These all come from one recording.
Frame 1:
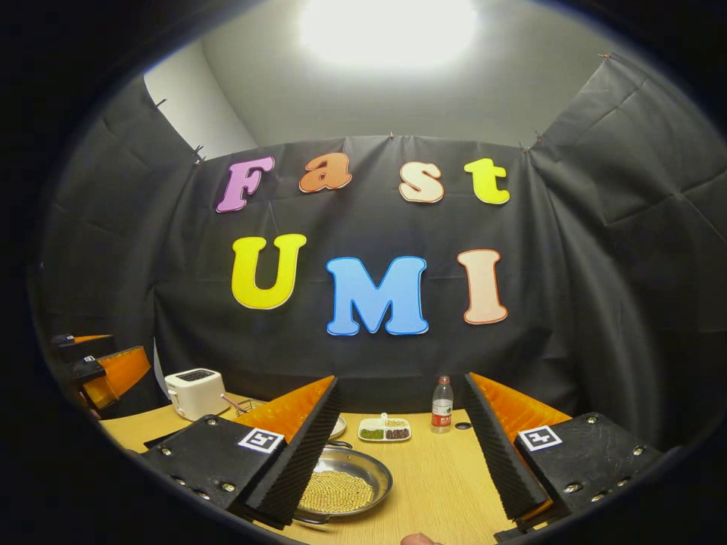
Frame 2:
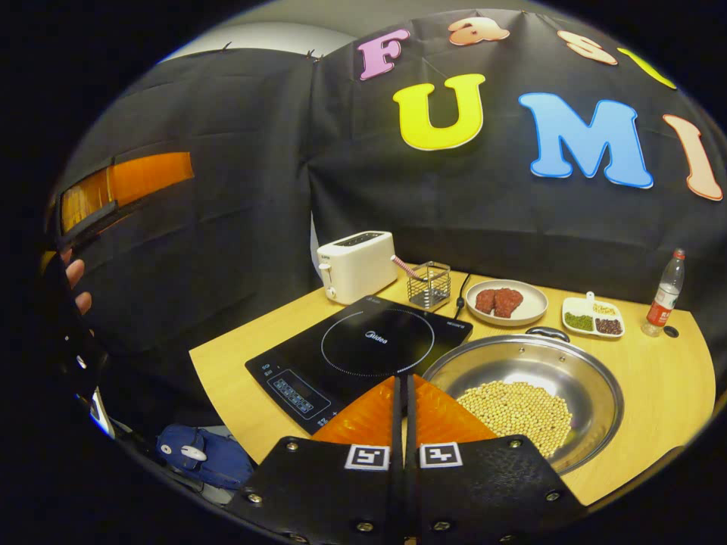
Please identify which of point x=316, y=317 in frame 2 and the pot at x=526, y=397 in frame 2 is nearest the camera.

the pot at x=526, y=397 in frame 2

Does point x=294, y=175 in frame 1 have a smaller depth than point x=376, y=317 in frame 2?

no

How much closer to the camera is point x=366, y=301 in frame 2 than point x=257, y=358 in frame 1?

27.8 cm

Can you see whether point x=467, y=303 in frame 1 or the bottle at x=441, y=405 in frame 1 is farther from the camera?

point x=467, y=303 in frame 1

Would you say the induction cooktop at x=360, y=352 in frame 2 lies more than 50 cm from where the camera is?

no

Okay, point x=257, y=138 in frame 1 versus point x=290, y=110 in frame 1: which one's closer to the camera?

point x=290, y=110 in frame 1

